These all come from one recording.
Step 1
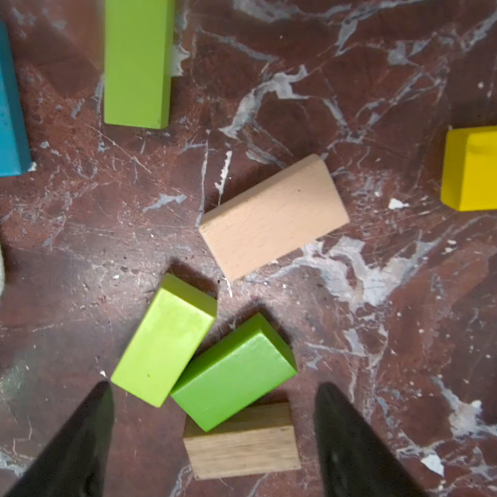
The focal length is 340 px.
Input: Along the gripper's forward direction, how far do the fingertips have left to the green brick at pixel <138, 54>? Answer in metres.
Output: About 0.081m
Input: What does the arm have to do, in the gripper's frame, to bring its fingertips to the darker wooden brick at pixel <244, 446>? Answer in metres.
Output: Right by 0.015m, then down by 0.102m, then forward by 0.046m
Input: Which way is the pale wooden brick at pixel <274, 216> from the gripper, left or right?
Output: Right
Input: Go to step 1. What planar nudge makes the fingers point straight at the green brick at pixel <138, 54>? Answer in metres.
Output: Left by 0.031m, then up by 0.075m
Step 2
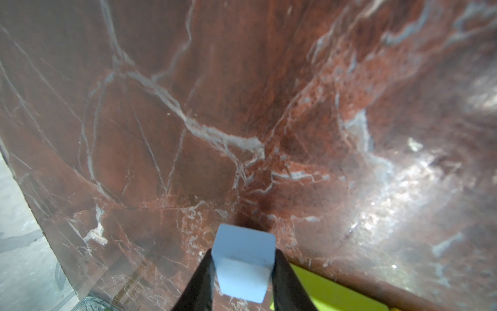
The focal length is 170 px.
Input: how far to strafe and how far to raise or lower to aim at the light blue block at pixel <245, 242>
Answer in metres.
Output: Right by 0.000m, then up by 0.017m
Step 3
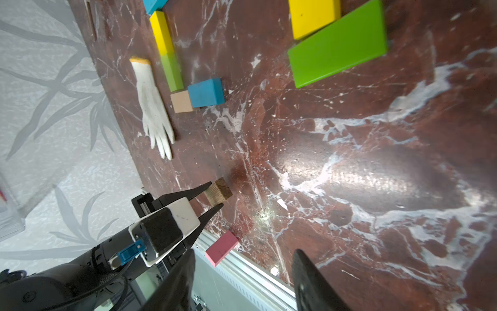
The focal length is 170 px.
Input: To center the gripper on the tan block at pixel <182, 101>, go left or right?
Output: Left
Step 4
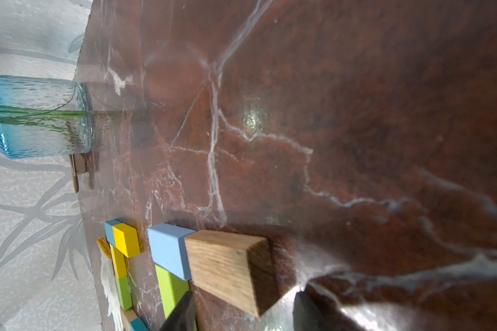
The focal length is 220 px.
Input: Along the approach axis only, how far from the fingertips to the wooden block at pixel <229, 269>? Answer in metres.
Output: About 0.015m
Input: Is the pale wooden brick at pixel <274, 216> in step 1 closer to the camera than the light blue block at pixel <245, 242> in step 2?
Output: No
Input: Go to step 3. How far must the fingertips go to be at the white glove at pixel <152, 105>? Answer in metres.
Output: About 0.371m
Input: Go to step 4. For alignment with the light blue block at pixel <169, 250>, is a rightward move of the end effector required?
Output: No
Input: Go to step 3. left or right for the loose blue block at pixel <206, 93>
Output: Left
